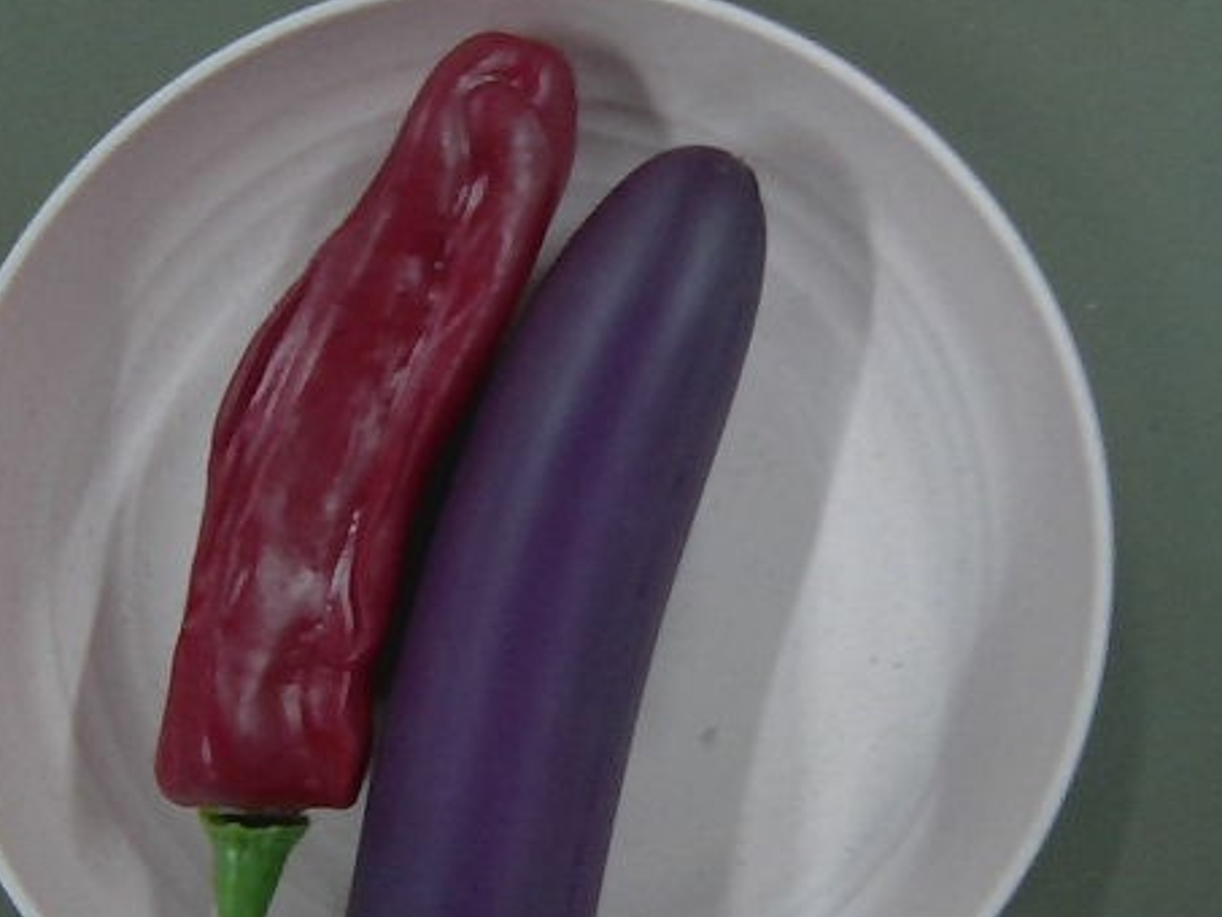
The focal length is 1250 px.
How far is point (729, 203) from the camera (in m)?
0.20
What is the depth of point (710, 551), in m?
0.23
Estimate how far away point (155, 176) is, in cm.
21.4
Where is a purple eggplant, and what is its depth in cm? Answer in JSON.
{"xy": [570, 503], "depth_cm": 19.2}
